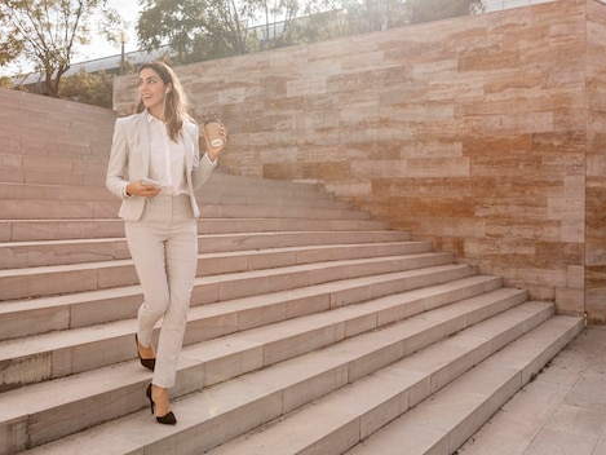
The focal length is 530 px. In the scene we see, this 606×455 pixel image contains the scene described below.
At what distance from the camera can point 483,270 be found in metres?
9.10

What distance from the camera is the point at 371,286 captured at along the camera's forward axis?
6.37 metres

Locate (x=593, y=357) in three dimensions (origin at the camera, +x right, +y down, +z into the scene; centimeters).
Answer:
(366, 163, 672)

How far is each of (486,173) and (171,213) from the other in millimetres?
7356

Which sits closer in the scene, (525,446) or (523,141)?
(525,446)

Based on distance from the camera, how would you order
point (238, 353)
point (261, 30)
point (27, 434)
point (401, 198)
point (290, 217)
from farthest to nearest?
point (261, 30) > point (401, 198) > point (290, 217) > point (238, 353) > point (27, 434)

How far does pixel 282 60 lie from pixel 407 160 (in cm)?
370

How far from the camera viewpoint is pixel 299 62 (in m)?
11.2

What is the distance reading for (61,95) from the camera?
2898 centimetres

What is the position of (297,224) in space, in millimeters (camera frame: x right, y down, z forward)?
(-79, -49, 8062)

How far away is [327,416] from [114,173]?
2163 mm

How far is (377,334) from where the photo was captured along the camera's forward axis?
5350 millimetres

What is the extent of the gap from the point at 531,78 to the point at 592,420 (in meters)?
6.01

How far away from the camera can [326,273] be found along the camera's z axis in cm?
641

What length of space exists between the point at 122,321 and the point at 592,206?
295 inches

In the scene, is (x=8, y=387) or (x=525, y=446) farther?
(x=525, y=446)

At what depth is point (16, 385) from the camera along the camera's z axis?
9.72 ft

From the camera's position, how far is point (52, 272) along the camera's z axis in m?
3.95

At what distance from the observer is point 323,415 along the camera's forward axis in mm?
3730

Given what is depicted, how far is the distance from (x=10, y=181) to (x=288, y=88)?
6.91m

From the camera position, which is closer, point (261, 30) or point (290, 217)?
point (290, 217)

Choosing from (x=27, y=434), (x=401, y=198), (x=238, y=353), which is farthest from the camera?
(x=401, y=198)

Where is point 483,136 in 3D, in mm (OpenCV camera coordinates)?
(3097, -1560, 9128)
